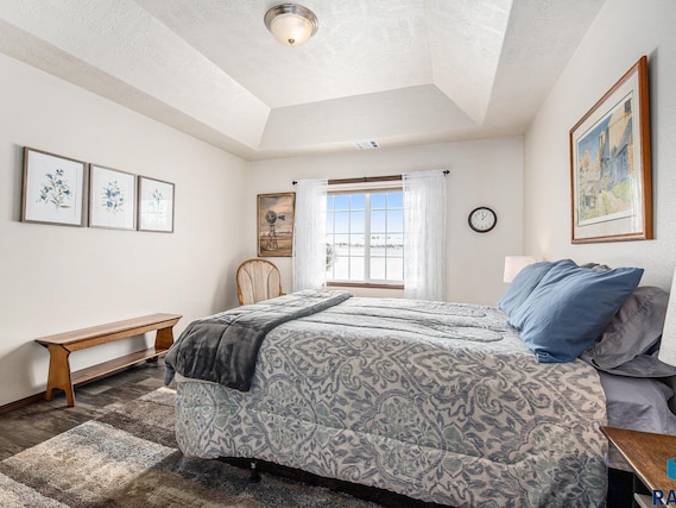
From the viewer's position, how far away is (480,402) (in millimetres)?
1416

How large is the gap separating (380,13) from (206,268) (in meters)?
3.36

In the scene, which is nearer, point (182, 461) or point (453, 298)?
point (182, 461)

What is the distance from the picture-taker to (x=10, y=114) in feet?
7.99

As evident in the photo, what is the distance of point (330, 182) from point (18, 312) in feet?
11.3

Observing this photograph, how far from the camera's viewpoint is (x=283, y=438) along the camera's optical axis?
168cm

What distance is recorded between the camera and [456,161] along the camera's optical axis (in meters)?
4.24

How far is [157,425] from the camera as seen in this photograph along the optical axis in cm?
228

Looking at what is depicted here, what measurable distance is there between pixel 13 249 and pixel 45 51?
142 centimetres

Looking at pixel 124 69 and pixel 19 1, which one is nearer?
pixel 19 1

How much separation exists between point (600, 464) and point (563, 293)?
0.64 meters

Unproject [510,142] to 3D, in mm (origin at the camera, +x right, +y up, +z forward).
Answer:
(1966, 1279, 4071)

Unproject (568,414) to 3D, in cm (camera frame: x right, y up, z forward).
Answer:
(85, -59, 132)

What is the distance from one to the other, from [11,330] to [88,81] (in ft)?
6.63

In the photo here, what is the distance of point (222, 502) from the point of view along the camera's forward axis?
1.59 meters

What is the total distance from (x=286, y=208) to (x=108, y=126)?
2.33m

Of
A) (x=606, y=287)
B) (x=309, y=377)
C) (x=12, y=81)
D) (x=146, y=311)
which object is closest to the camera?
(x=606, y=287)

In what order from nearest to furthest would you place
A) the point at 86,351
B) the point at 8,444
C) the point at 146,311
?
the point at 8,444, the point at 86,351, the point at 146,311

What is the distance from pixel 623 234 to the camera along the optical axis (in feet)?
5.73

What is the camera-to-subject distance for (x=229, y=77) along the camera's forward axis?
3.39 m

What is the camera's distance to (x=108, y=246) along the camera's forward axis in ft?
10.4

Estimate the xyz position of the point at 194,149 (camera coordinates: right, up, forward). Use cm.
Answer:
(-174, 126, 415)

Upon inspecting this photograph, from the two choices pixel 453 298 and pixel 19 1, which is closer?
pixel 19 1
